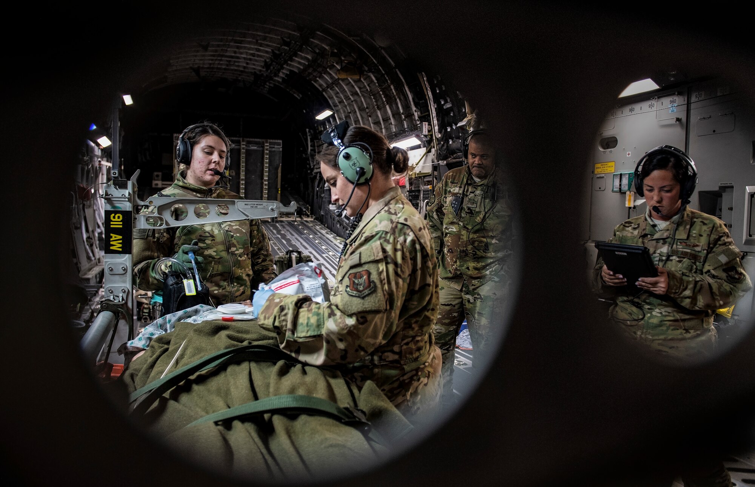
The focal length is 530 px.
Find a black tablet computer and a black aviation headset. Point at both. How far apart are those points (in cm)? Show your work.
Black tablet computer: at (627, 260), depth ≈ 187.2 cm
Black aviation headset: at (684, 184), depth ≈ 199.0 cm
Difference in the image plane ≈ 39.1 cm
Depth difference = 199.0 - 187.2 = 11.8 cm
Total distance = √(difference in the image plane² + depth difference²) = √(39.1² + 11.8²) = 40.8 cm
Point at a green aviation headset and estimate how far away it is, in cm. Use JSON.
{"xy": [350, 155], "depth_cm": 152.0}
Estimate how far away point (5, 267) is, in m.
0.761
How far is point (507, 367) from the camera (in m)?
1.107
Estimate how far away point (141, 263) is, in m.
2.071
